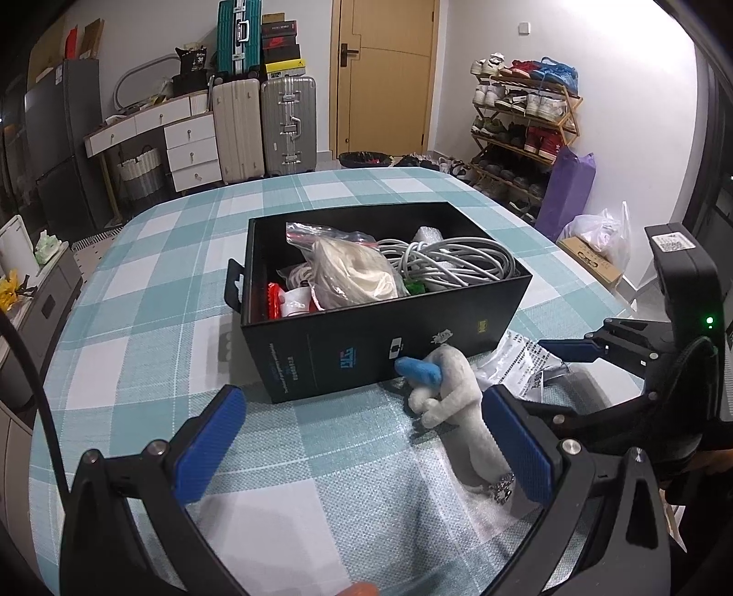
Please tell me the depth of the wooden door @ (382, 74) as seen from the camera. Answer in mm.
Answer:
1750
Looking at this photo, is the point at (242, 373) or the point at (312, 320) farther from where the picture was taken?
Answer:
point at (242, 373)
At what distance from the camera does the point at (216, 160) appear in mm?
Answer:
1462
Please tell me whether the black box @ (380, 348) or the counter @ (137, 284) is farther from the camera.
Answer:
counter
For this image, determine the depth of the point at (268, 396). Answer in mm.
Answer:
173
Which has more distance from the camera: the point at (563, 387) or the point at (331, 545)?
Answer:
point at (563, 387)
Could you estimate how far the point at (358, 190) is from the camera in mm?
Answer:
450
